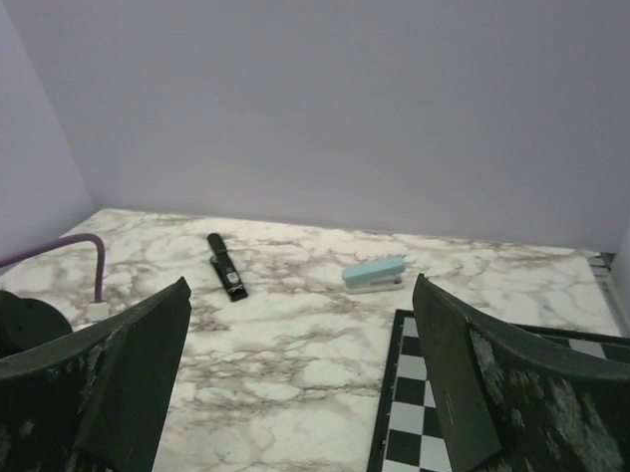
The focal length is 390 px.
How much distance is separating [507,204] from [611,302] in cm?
22.6

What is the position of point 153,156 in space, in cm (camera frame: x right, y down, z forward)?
(-37.6, -18.4, 90.7)

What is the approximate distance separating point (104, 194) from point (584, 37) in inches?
41.93

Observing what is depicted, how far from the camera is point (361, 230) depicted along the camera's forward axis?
0.832 m

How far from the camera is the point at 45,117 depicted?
901 millimetres

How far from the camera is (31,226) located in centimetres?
88.5

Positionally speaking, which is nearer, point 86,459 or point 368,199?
point 86,459

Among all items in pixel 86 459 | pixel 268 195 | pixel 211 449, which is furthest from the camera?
pixel 268 195

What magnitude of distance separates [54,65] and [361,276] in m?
0.812

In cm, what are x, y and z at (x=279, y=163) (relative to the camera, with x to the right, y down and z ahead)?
(-7.4, -15.0, 81.8)

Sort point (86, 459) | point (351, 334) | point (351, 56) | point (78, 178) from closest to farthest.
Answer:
1. point (86, 459)
2. point (351, 334)
3. point (351, 56)
4. point (78, 178)

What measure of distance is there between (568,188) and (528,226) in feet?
0.309

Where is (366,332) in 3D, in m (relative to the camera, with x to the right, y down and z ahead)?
(0.077, 0.144, 0.585)

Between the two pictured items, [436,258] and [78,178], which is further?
[78,178]

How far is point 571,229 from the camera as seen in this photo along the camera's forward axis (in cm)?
70.7

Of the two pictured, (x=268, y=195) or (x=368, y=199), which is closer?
(x=368, y=199)

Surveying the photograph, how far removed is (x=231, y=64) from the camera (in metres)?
0.734

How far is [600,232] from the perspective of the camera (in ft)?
2.278

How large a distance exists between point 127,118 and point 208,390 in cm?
65.0

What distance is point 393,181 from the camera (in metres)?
0.764

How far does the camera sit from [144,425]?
4.22 inches

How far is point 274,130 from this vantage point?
781 mm

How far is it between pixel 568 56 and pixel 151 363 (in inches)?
27.55
